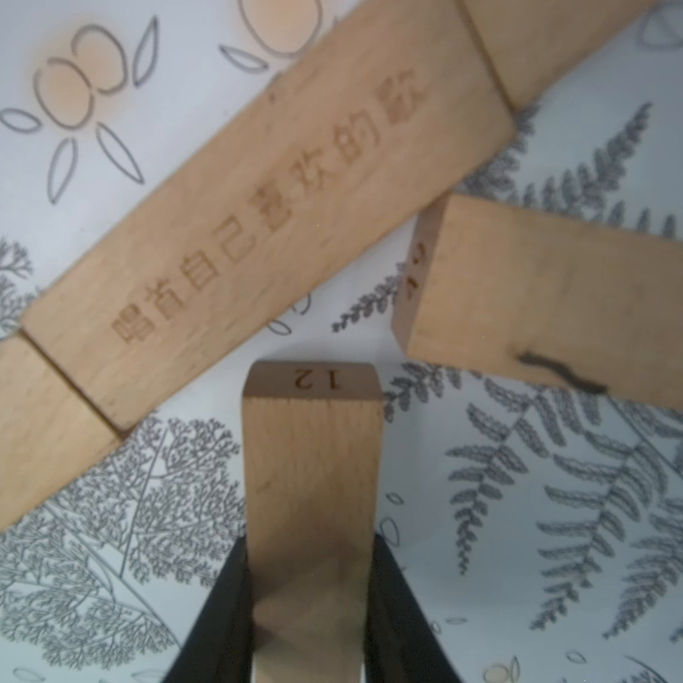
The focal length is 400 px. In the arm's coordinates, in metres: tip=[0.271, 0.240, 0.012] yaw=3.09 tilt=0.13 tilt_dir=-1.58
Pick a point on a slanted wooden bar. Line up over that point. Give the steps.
Slanted wooden bar: at (622, 321)
Going straight down, the gripper lands at: (305, 557)
Gap right in the image: about 0.050 m
Gap up in the image: about 0.060 m
Image right, in the arm's axes = (cos(yaw), sin(yaw)) = (cos(3.09), sin(3.09)) = (-0.999, 0.052)
Image up, in the arm's axes = (-sin(yaw), cos(yaw)) = (-0.052, -0.999)
Move = gap right * image right + gap up * image up = 0.050 * (-0.999, 0.052) + 0.060 * (-0.052, -0.999) = (-0.053, -0.057) m
Goal = tip + move = (0.271, 0.240) + (-0.053, -0.057) = (0.218, 0.183) m
Distance to move = sqrt((-0.053)^2 + (-0.057)^2) = 0.078 m
Lined up already (within 0.02 m)? 0.078 >= 0.02, so no
